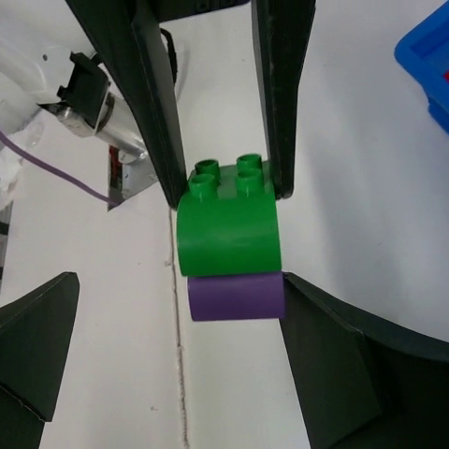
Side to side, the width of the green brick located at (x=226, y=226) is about 3.1 centimeters.
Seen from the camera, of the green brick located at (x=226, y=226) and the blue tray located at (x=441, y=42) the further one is the blue tray.
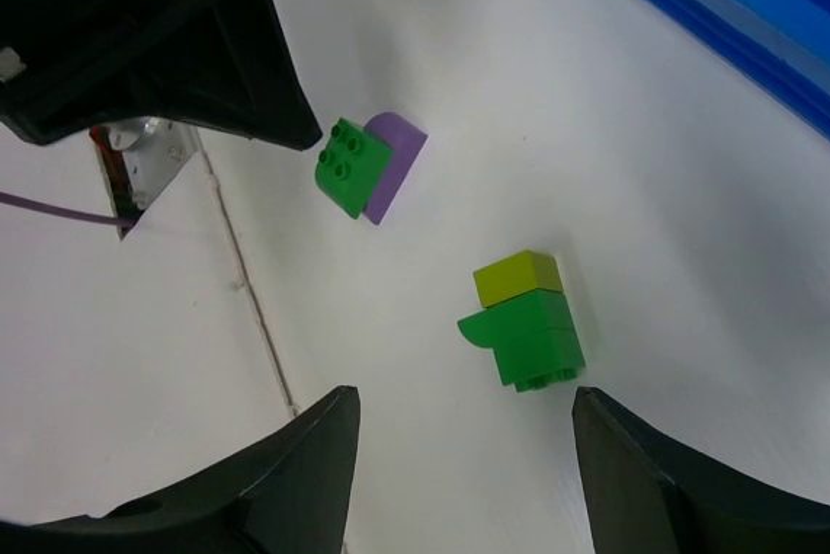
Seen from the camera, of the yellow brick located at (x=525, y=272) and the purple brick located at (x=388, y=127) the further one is the purple brick.
